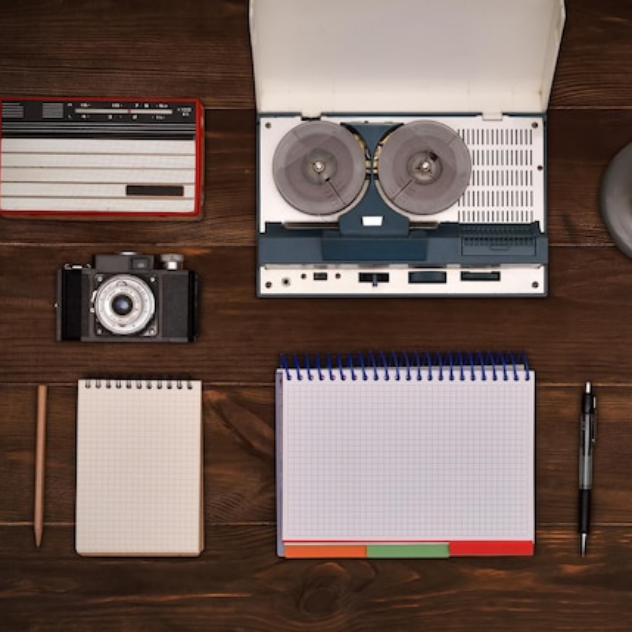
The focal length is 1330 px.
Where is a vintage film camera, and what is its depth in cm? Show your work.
Location: (127, 299)
Edges: (55, 304), (198, 298)
Span in pixels = sqrt((198 - 55)**2 + (304 - 298)**2) = 143 px
Real span ~ 11.7 cm
Distance from the camera = focal length * real span / span in pixels = 1330 * 11.7 / 143 = 108.8 cm
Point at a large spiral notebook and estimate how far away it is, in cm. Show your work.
Location: (405, 454)
Edges: (279, 454), (532, 454)
Span in pixels = 532 - 279 = 253 px
Real span ~ 20.9 cm
Distance from the camera = focal length * real span / span in pixels = 1330 * 20.9 / 253 = 109.9 cm
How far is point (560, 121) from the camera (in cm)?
111.7
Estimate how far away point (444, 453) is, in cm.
110.1
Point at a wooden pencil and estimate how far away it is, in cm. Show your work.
Location: (40, 461)
Edges: (37, 545), (41, 385)
Span in pixels = sqrt((41 - 37)**2 + (545 - 385)**2) = 160 px
Real span ~ 13.3 cm
Distance from the camera = focal length * real span / span in pixels = 1330 * 13.3 / 160 = 110.6 cm
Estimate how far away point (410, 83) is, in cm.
110.0
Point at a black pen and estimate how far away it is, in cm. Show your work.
Location: (587, 461)
Edges: (582, 554), (588, 382)
Span in pixels = sqrt((588 - 582)**2 + (554 - 382)**2) = 172 px
Real span ~ 14.3 cm
Distance from the camera = focal length * real span / span in pixels = 1330 * 14.3 / 172 = 110.6 cm
